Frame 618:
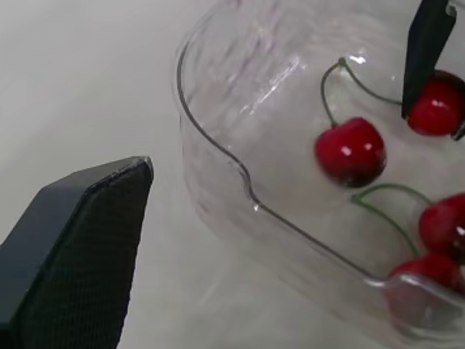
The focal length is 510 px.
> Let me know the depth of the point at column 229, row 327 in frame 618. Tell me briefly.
It's roughly 0.200 m from the lens.
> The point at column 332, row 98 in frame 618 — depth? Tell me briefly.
I'd estimate 0.263 m.
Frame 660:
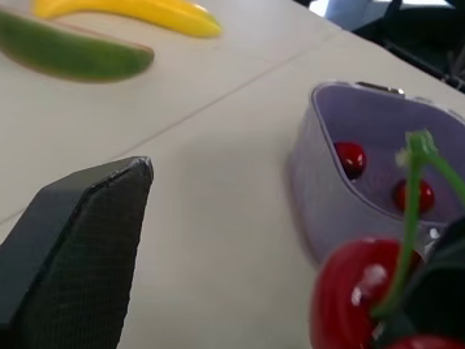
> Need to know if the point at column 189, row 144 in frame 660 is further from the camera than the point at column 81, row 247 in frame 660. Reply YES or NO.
YES
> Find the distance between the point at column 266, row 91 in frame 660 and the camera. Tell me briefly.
Depth: 0.498 m.
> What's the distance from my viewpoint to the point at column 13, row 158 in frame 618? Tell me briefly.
Estimated at 0.231 m.
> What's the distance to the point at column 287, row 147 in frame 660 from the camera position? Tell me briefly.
I'd estimate 0.436 m.
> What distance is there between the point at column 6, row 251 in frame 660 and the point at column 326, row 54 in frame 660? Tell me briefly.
Around 0.590 m.
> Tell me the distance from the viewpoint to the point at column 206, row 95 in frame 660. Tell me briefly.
I'd say 0.461 m.
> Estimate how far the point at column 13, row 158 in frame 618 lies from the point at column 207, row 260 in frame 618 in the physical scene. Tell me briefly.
They're about 0.096 m apart.
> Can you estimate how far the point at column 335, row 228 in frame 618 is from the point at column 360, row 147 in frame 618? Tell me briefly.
Straight line: 0.037 m.
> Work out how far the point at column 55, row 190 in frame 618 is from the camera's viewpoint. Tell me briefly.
Looks like 0.080 m.
